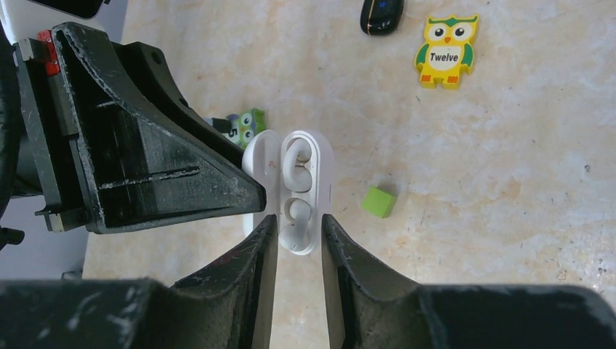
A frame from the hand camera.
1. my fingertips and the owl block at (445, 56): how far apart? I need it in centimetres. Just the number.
25.1
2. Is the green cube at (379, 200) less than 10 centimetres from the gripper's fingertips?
Nope.
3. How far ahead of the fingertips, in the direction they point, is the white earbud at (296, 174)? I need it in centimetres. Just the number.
2.3
